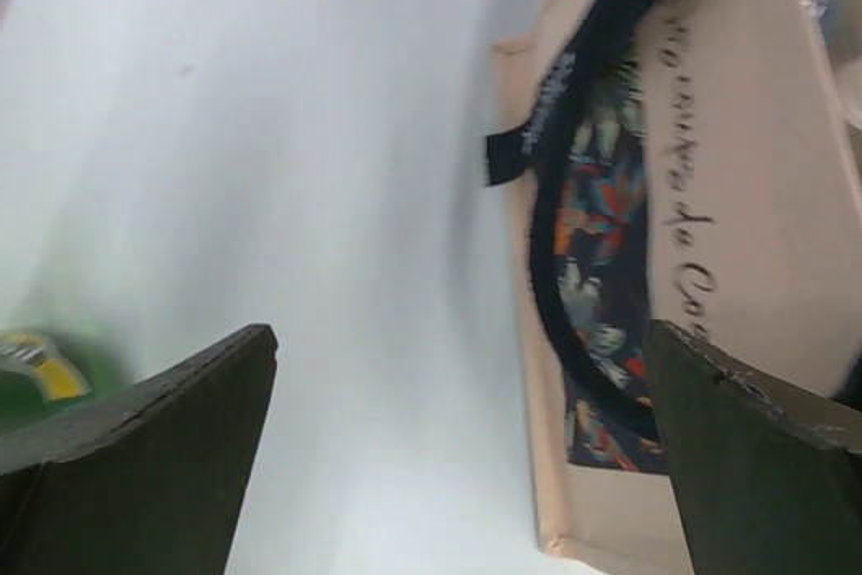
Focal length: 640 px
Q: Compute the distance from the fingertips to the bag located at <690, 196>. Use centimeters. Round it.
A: roughly 12 cm
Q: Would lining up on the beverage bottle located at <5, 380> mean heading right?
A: nope
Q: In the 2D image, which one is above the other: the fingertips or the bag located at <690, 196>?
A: the bag located at <690, 196>
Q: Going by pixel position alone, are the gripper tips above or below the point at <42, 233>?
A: below
